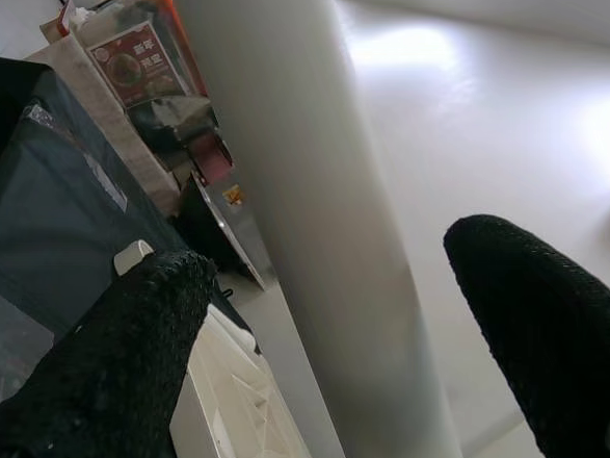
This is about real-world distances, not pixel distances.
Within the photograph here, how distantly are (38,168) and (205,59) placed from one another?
473mm

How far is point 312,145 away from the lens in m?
0.090

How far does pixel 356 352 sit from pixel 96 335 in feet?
0.192

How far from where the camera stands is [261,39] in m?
0.082

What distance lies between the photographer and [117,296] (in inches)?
2.91

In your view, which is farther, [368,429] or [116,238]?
[116,238]

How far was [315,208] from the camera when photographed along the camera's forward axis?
93mm

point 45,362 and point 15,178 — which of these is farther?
point 15,178

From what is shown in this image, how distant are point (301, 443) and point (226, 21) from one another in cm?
83.5

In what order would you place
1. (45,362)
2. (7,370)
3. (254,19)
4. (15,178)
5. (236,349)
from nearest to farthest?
(45,362), (254,19), (7,370), (15,178), (236,349)

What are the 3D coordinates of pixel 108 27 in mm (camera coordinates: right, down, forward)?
(-526, -539, 1125)

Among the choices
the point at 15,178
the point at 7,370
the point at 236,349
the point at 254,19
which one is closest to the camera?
the point at 254,19

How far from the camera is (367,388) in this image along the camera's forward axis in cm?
10.2

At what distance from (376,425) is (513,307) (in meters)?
0.045

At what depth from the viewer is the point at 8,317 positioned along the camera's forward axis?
0.309 m

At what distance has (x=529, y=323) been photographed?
0.238ft

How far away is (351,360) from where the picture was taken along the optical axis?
3.97 inches

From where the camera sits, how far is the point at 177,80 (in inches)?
49.14

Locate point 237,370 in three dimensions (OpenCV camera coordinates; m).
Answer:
(-0.108, 0.226, 0.681)

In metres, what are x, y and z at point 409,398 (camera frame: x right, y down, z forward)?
(0.026, 0.041, 0.103)

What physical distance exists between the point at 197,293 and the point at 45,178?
1.536 feet

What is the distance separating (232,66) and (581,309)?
76 millimetres

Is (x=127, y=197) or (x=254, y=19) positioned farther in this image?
(x=127, y=197)
